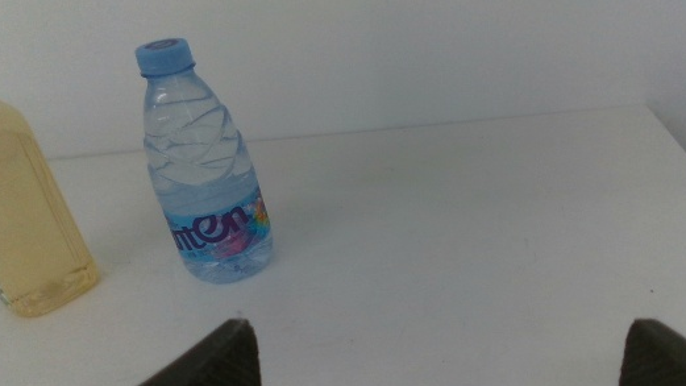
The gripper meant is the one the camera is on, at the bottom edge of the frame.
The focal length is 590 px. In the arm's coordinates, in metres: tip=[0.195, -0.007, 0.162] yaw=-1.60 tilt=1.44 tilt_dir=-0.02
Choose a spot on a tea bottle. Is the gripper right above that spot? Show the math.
Tea bottle: pixel (25, 232)
Where the gripper would land: below the image
Gap right in the image ≈ -0.269 m
Gap up in the image ≈ 0.250 m
Image right, in the arm's axes = (cos(yaw), sin(yaw)) = (cos(-1.60), sin(-1.60)) = (-0.029, -1.000)
Image up, in the arm's axes = (-sin(yaw), cos(yaw)) = (1.000, -0.029)
Move = gap right × image right + gap up × image up = -0.269 × (-0.029, -1.000) + 0.250 × (1.000, -0.029) = (0.258, 0.262) m
New position = tip + move = (0.195, -0.007) + (0.258, 0.262) = (0.453, 0.255) m
Length of the move = √(0.258² + 0.262²) = 0.368 m
Lined up (within 0.02 m)? 0.368 ≥ 0.02, so no
